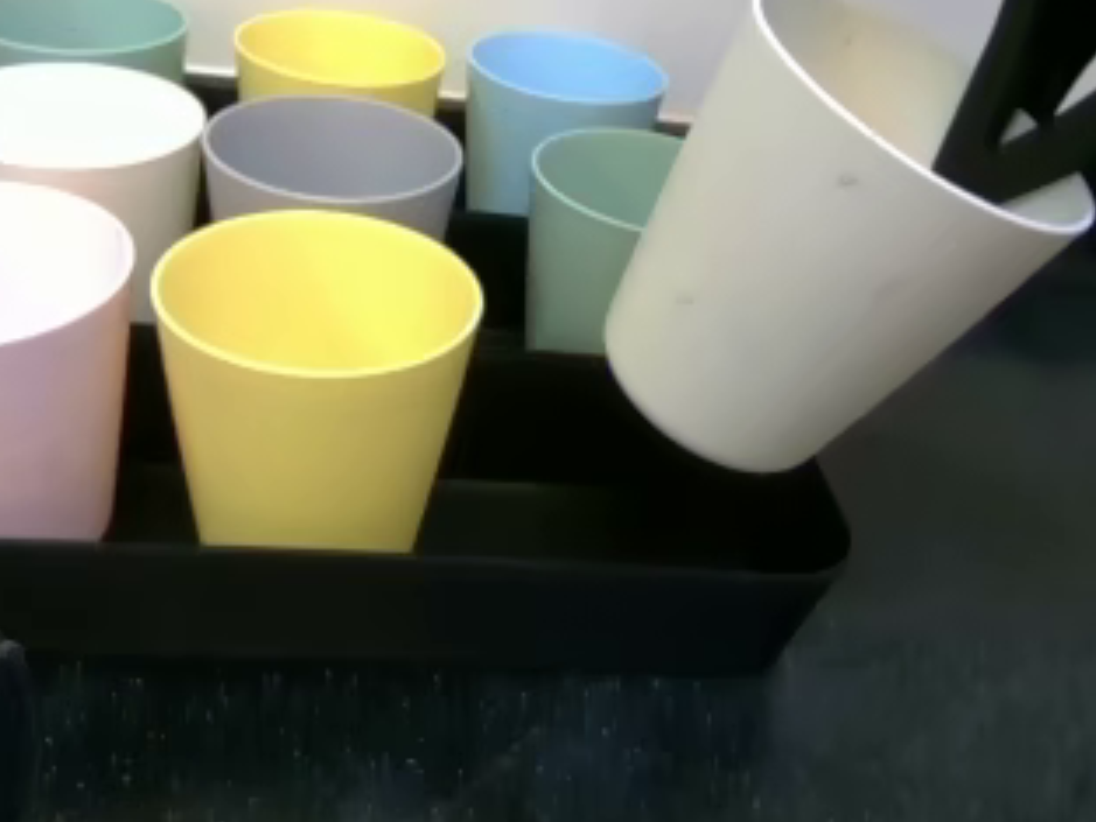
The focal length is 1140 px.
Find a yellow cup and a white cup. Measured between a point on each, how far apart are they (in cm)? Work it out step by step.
Yellow cup: pixel (313, 302), depth ≈ 30.4 cm
White cup: pixel (821, 267), depth ≈ 20.8 cm
Gap across the image ≈ 11.0 cm
Depth gap = 30.4 − 20.8 = 9.6 cm
Straight-line distance = √(gap across the image² + depth gap²) = √(11.0² + 9.6²) = 14.6 cm
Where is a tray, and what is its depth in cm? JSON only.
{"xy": [656, 526], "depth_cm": 35.7}
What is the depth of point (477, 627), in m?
0.285
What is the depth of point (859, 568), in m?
0.360
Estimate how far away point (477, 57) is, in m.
0.462
